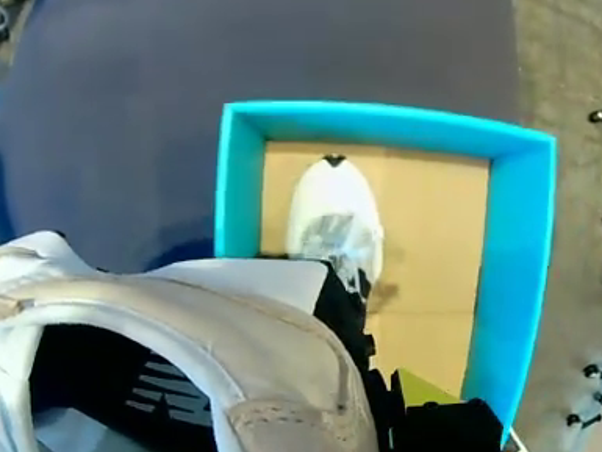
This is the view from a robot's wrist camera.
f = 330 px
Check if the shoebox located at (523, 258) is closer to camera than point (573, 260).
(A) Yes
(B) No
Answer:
(A)
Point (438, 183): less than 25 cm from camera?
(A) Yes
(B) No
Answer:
(B)
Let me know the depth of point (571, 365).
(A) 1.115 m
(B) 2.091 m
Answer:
(A)
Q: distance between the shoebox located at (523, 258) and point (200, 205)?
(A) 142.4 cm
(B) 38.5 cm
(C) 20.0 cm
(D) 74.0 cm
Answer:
(B)
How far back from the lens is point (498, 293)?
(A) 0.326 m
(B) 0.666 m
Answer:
(A)
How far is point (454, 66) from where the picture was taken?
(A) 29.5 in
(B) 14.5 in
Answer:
(B)
